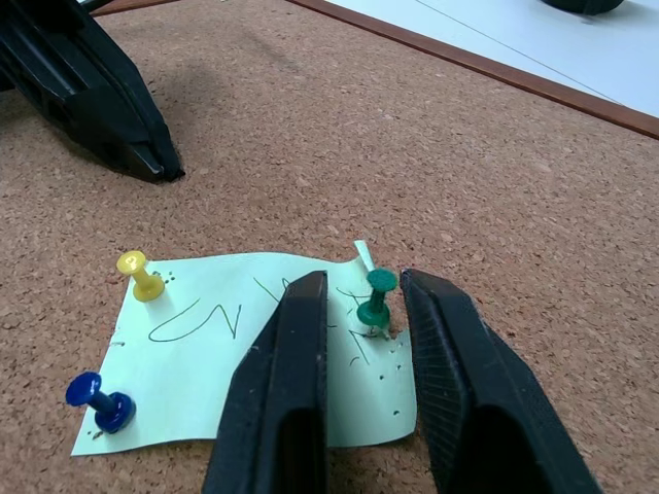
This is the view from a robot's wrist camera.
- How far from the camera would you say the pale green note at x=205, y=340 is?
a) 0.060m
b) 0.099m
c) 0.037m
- b)
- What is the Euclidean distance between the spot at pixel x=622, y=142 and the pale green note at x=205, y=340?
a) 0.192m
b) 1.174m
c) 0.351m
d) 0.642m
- a)
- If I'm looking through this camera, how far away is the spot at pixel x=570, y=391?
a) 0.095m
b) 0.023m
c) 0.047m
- a)
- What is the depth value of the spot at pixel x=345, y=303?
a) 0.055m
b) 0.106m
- b)
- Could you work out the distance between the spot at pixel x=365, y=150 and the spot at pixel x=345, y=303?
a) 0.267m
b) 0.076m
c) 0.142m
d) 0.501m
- b)
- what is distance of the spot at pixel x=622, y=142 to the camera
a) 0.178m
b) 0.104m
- a)
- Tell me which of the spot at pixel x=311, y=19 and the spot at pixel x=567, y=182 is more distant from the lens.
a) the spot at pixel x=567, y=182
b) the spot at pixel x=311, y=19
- b)
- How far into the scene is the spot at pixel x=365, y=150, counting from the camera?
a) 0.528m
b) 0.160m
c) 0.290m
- b)
